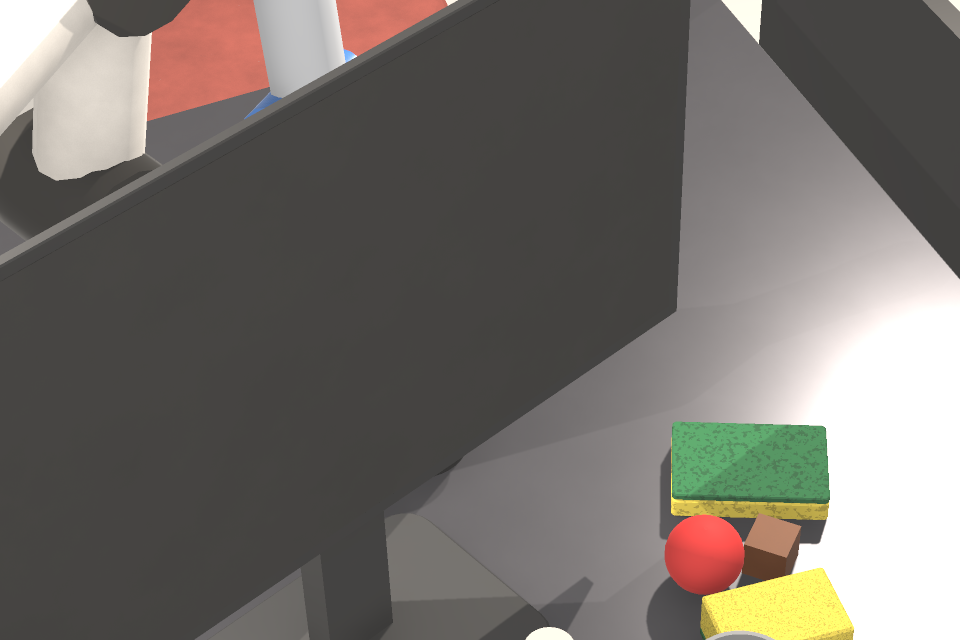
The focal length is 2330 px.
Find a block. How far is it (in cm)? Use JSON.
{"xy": [771, 548], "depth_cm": 165.5}
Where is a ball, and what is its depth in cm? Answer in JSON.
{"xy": [704, 554], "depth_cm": 162.9}
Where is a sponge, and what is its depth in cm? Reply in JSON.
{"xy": [749, 470], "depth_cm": 171.9}
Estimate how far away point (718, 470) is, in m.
1.720
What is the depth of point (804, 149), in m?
2.018
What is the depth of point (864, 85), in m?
2.142
